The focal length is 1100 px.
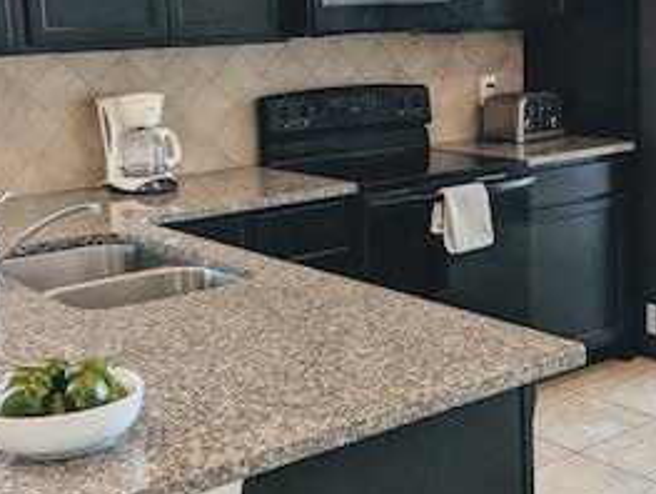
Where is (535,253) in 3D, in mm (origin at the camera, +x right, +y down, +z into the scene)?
(760, 22, 3983)

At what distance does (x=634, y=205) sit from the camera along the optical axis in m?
4.28

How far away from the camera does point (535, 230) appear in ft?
13.0

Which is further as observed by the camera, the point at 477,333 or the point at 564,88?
the point at 564,88

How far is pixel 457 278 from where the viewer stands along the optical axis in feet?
12.2

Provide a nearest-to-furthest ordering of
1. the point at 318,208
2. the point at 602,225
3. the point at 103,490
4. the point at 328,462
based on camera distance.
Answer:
the point at 103,490
the point at 328,462
the point at 318,208
the point at 602,225

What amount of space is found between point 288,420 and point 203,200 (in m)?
1.81

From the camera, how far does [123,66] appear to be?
3.57m

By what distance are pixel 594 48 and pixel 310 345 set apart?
9.47 feet

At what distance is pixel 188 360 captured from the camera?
1755 mm

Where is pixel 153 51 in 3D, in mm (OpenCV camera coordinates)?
(-560, -635, 3584)

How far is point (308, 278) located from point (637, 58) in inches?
94.7

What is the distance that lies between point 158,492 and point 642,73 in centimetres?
331

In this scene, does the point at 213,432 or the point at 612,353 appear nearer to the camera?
the point at 213,432

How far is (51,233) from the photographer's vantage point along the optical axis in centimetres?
289

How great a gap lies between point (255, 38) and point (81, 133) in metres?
0.62

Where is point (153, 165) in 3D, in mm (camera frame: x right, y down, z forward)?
(-536, -254, 3450)

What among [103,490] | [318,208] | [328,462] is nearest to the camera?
[103,490]

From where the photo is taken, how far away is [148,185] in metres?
3.37

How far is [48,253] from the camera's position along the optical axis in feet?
9.23

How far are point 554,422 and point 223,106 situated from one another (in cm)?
158

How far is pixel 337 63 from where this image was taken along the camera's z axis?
4.06 metres

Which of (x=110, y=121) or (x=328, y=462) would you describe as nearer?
(x=328, y=462)
